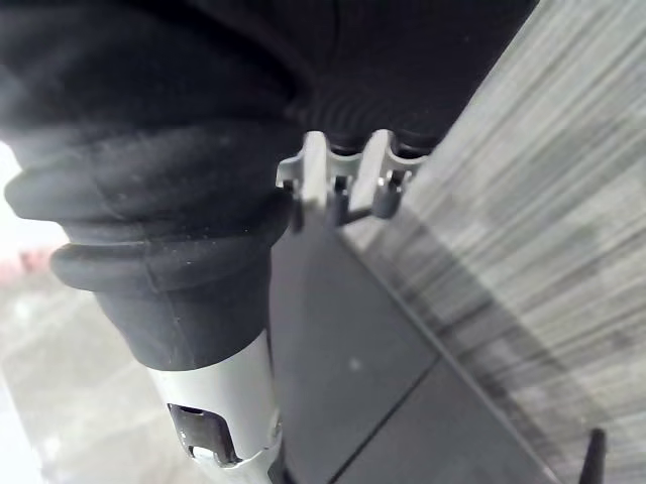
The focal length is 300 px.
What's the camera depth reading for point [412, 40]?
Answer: 60 mm
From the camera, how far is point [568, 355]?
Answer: 570 mm
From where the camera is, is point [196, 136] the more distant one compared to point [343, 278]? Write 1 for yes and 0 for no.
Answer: 0
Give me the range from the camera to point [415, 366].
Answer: 451 mm
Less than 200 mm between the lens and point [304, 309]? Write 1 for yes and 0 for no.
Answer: 0
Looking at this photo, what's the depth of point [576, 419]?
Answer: 593 mm
